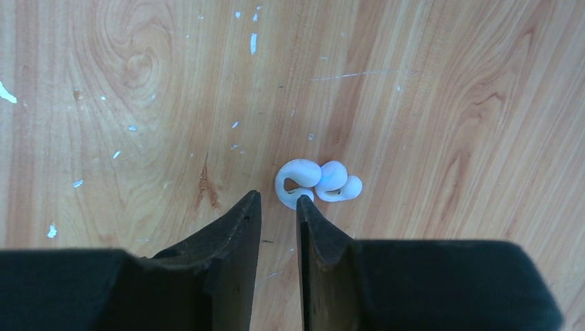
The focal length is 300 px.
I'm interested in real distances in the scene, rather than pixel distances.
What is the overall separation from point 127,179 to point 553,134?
28.1 centimetres

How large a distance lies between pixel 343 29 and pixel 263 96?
0.170ft

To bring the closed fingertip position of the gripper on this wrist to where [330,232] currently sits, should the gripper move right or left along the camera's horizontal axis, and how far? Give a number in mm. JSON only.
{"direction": "right", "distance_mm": 19}

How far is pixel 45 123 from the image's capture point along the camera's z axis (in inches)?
4.74

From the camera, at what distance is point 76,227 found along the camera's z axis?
0.449 ft

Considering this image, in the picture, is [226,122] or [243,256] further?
[226,122]

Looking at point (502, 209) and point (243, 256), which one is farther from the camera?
point (502, 209)

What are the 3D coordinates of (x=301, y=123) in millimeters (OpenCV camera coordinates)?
(6, -21, 154)

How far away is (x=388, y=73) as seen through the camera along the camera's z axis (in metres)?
0.159

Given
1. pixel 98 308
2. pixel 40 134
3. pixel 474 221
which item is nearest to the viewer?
pixel 98 308

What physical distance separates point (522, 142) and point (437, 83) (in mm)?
93

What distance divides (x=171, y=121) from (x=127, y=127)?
0.019 metres

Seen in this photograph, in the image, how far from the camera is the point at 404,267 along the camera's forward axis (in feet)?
0.107

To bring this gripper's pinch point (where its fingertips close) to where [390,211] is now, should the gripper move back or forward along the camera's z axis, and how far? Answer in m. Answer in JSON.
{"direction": "forward", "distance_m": 0.041}

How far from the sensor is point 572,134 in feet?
0.723

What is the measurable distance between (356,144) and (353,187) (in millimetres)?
25

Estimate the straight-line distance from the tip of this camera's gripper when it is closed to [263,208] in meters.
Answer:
0.017

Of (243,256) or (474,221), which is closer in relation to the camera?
(243,256)

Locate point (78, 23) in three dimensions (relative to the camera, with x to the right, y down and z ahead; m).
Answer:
(-0.081, -0.054, 0.113)

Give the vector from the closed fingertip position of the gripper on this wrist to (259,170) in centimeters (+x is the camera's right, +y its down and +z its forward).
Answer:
(-1.0, -1.4, 0.6)

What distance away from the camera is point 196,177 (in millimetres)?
146

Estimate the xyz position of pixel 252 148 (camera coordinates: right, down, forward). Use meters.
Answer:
(-0.019, -0.008, 0.150)

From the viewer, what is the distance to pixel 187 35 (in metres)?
0.125

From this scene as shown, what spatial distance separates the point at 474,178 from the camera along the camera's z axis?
0.670ft

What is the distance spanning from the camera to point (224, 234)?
93mm

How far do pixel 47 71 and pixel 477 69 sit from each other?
0.217 meters

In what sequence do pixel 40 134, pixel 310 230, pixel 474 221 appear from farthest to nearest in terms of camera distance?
pixel 474 221
pixel 40 134
pixel 310 230
